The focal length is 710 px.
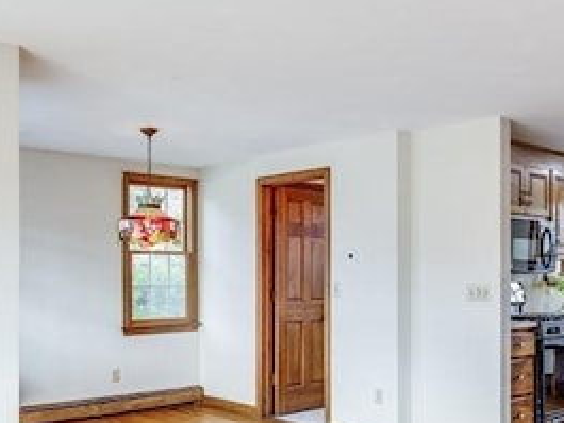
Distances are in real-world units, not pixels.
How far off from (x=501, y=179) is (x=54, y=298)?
3.69 meters

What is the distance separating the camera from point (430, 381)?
5106mm

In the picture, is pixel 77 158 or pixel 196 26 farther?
pixel 77 158

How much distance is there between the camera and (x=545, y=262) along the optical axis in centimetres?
567

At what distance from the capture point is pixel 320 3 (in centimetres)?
289

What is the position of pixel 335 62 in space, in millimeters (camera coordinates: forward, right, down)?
(3656, 261, -733)

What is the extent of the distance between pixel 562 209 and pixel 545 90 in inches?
83.1

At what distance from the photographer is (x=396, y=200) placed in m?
5.25

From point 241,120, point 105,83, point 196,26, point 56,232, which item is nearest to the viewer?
point 196,26

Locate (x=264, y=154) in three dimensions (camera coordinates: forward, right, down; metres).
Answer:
(6.30, -0.16, -0.49)

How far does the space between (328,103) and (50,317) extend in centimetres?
308

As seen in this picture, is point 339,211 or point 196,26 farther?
point 339,211

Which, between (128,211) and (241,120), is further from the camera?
(128,211)

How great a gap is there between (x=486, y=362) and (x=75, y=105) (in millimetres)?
3157

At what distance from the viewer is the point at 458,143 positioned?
201 inches

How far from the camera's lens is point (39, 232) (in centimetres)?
595

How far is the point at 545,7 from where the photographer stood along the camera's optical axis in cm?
295

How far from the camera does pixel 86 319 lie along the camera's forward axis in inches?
241

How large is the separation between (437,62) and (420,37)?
402 millimetres

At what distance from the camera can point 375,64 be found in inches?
145

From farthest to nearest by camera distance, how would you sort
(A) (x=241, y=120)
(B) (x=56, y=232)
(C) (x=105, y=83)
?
(B) (x=56, y=232), (A) (x=241, y=120), (C) (x=105, y=83)

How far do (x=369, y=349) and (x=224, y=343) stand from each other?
178 centimetres

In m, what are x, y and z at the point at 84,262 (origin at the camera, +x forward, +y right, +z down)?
(6.17, -1.74, 0.45)
